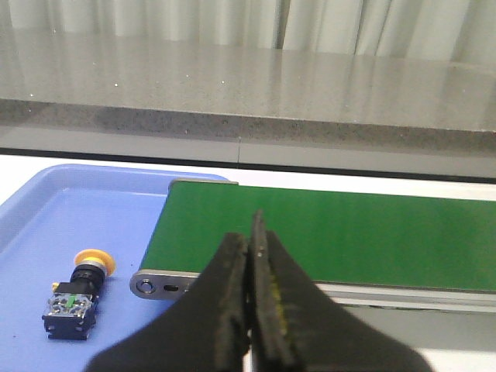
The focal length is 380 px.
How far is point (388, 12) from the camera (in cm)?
105.1
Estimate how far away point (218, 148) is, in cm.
61.1
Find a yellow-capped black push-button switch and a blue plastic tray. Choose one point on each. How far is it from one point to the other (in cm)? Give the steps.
Yellow-capped black push-button switch: pixel (76, 294), depth: about 33.1 cm
Blue plastic tray: pixel (46, 218), depth: about 47.0 cm
Gap in the image plane: about 11.0 cm
Depth gap = 47.0 - 33.1 = 13.9 cm
Straight-line distance = sqrt(gap in the image plane^2 + depth gap^2) = sqrt(11.0^2 + 13.9^2) = 17.7 cm
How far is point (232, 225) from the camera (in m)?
0.377
